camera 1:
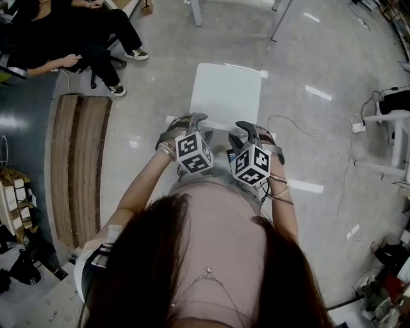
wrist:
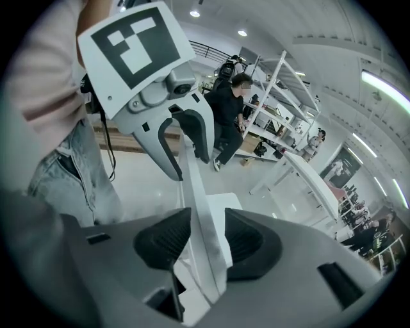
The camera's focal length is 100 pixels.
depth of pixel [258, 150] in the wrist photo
The photo places pixel [258, 150] in the wrist photo at a depth of 1.89m.
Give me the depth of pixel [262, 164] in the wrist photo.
The camera is separated from pixel [262, 164] in the wrist photo by 2.10m.
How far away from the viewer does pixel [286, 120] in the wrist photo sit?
Along the camera's viewing axis, pixel [286, 120] in the wrist photo is 1.64m out.
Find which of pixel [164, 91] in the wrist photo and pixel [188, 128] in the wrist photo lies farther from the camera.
Between pixel [164, 91] in the wrist photo and pixel [188, 128] in the wrist photo, the object deeper in the scene is pixel [188, 128] in the wrist photo.
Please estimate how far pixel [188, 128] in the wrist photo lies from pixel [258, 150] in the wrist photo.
As the crow flies, pixel [188, 128] in the wrist photo to pixel [258, 150] in the wrist photo is 2.09m.
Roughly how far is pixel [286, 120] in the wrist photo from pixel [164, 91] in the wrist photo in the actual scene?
The direct distance between pixel [286, 120] in the wrist photo and pixel [164, 91] in the wrist photo works out to 2.50m.
